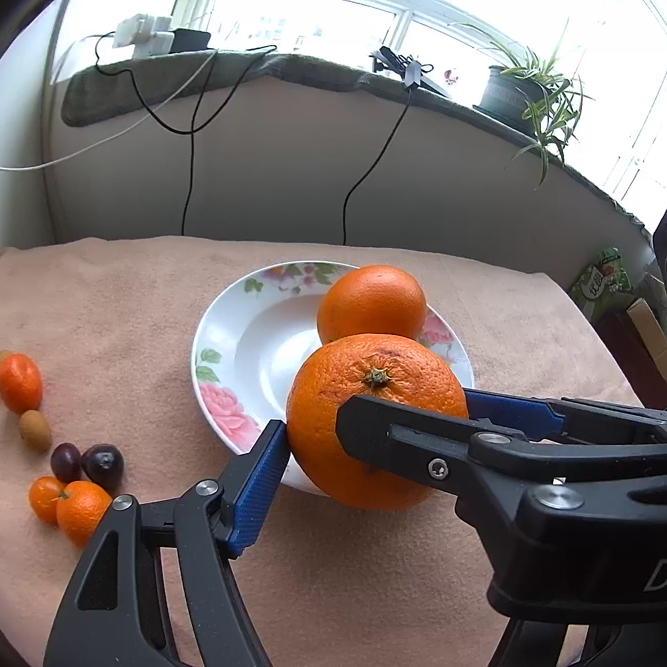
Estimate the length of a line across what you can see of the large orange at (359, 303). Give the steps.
Actual size ≈ 6.5 cm
Edge pixels: (320, 306), (425, 300)
Apparent size = sqrt((425 - 320)^2 + (306 - 300)^2) = 105 px
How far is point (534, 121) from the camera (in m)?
0.321
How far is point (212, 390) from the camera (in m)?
0.149
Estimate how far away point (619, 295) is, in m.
0.659
